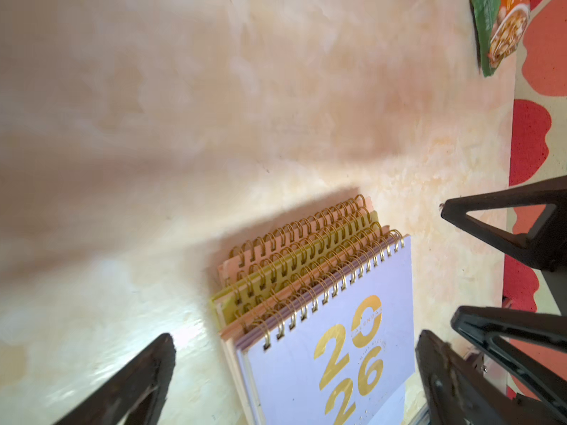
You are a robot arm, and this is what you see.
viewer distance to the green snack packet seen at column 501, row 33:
13.4 inches
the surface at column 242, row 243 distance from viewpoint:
6.7 inches
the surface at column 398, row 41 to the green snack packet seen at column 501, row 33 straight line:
9.4 inches
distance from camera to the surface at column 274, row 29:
6.6 inches
